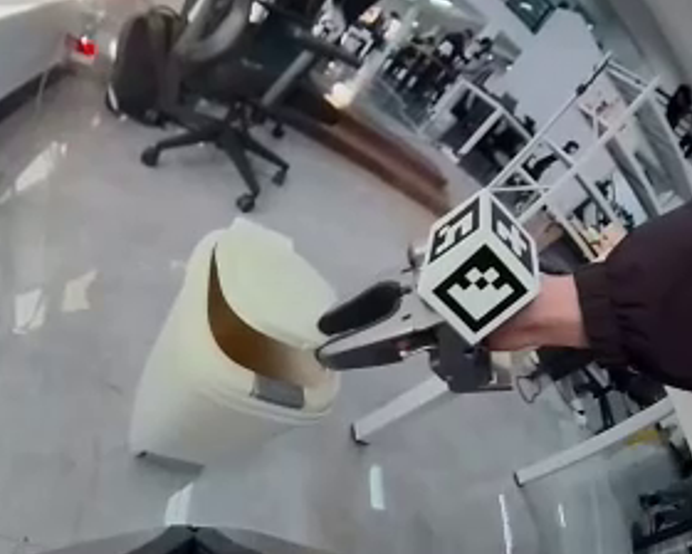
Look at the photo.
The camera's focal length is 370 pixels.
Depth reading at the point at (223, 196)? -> Its depth is about 1.33 m.
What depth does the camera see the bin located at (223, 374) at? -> Close to 0.37 m.
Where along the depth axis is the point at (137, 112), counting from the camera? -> The camera is 1.33 m from the point at (137, 112).
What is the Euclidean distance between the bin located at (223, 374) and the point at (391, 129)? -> Just about 3.01 m.
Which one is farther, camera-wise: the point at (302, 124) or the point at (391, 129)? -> That would be the point at (391, 129).
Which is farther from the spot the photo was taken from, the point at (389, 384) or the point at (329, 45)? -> Probably the point at (389, 384).
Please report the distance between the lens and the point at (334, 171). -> I'd estimate 2.24 m.
